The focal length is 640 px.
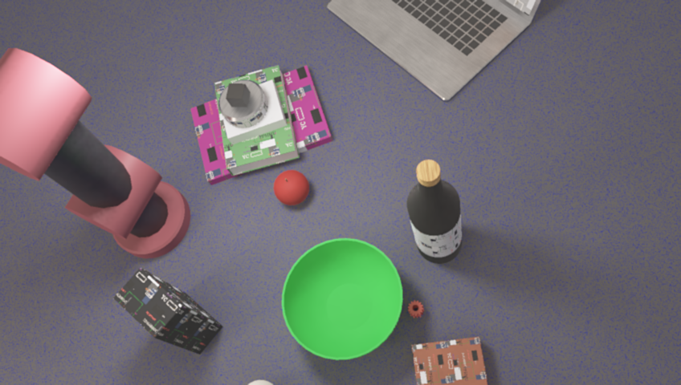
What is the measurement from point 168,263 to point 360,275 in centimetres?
35.9

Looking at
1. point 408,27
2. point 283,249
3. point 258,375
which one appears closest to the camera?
point 258,375

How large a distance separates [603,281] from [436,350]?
288 mm

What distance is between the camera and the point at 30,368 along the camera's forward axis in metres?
1.136

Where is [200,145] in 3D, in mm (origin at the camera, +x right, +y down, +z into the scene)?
(-269, -90, 1221)

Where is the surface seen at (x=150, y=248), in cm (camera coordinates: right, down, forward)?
(-34.0, 10.0, 114.2)

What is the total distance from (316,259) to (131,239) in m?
0.352

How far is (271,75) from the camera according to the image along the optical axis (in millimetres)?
1214

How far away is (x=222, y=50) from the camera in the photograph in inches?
52.11

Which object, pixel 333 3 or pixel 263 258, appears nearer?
pixel 263 258

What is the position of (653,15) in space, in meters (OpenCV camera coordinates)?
(0.573, -0.324, 1.167)

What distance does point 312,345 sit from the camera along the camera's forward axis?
101.2 centimetres

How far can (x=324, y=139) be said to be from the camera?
118.1 cm

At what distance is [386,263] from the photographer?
1028 mm

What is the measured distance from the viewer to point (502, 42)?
3.907 ft

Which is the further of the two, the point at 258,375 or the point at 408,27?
the point at 408,27

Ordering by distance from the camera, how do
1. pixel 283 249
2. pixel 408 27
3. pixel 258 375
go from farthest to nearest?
pixel 408 27 → pixel 283 249 → pixel 258 375

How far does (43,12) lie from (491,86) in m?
1.025

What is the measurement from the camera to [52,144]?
757 mm

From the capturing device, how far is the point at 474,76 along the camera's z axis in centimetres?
118.0

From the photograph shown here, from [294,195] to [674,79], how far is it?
69.5 cm

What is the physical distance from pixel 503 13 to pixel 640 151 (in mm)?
364

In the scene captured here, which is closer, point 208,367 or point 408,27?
point 208,367
